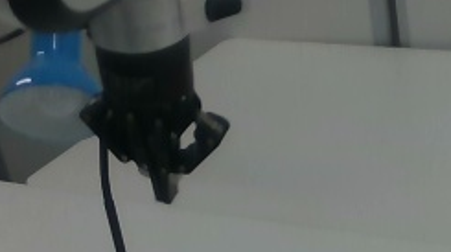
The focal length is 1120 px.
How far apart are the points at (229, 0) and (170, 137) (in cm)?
13.4
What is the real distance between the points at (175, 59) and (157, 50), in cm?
1.6
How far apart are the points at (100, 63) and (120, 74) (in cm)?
2.4
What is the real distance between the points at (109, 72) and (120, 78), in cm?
1.1
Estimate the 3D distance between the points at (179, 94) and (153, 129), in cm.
4.7
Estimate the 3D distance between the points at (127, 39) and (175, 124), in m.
0.105
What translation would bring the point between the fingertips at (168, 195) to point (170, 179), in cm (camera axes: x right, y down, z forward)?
0.6, -1.2, -2.6
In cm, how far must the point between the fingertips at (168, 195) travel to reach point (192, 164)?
6.6
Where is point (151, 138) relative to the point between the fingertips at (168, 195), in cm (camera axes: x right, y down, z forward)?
-0.4, -4.4, -5.9
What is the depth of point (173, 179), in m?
0.987
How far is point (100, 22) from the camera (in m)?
0.838
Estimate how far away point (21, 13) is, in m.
0.732
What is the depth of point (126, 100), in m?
0.894
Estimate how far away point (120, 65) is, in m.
0.869
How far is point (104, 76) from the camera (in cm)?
89.2
